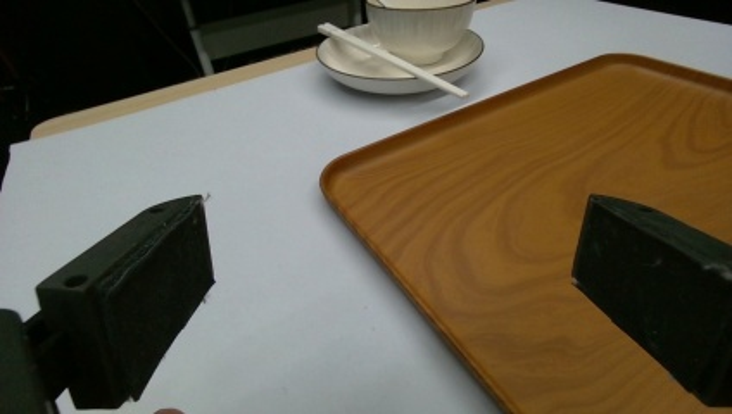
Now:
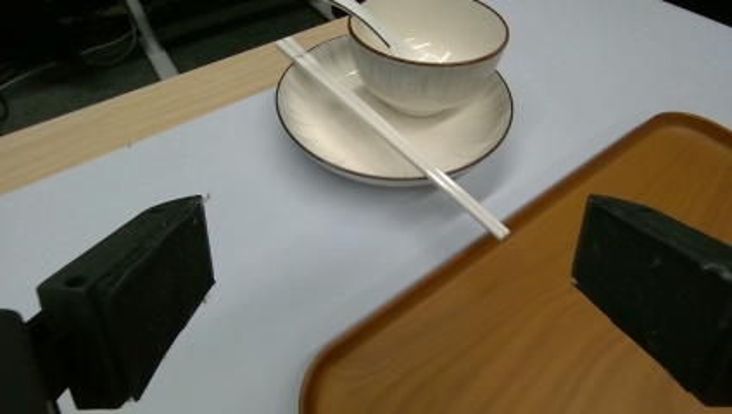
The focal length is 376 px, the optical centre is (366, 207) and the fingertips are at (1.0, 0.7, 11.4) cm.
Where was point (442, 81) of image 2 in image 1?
[427, 24]
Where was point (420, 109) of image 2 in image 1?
[421, 54]
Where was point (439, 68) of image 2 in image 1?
[422, 12]
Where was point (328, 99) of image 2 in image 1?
[354, 60]
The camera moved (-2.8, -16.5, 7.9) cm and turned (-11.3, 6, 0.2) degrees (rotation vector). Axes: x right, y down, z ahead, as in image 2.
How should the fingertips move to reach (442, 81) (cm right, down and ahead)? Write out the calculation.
In image 1: (427, 24)
Lens distortion: small
Corrected for the turn = (427, 24) rotated by (11.3, -6, -0.2) degrees = (391, -76)
Parallax in y = -76 - 81 = -157 px
Pixels from centre = -76 - 207 = -283 px
Depth = (focal length * move down - pixels from centre * move ahead) / parallax = (376 * (-16.5) - (-283) * 7.9) / (-157) = (-6204 - (-2235.7)) / (-157) = -3968.3 / (-157) = 25.3 cm
Right of the camera = (x - centre x) * depth / focal length = (442 - 366) * 25.3 / 376 = 5.1 cm
Down from the camera = (y - centre y) * depth / focal length = (81 - 207) * 25.3 / 376 = -8.5 cm
From the fingertips = (right, down, depth) - fingertips = (5.1, -8.5, 25.3) - (1.0, 0.7, 11.4) = (4.1, -9.2, 13.9) cm
If I closed now, would that point be between the fingertips? no
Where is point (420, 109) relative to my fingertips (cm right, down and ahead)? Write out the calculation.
In image 1: (421, 54)
Lens distortion: small
Corrected for the turn = (421, 54) rotated by (11.3, -6, -0.2) degrees = (384, -39)
Parallax in y = -39 - 109 = -148 px
Pixels from centre = -39 - 207 = -246 px
Depth = (focal length * move down - pixels from centre * move ahead) / parallax = (376 * (-16.5) - (-246) * 7.9) / (-148) = (-6204 - (-1943.4)) / (-148) = -4260.6 / (-148) = 28.8 cm
Right of the camera = (x - centre x) * depth / focal length = (420 - 366) * 28.8 / 376 = 4.1 cm
Down from the camera = (y - centre y) * depth / focal length = (109 - 207) * 28.8 / 376 = -7.5 cm
From the fingertips = (right, down, depth) - fingertips = (4.1, -7.5, 28.8) - (1.0, 0.7, 11.4) = (3.1, -8.2, 17.4) cm
If I closed now, would that point be between the fingertips? no
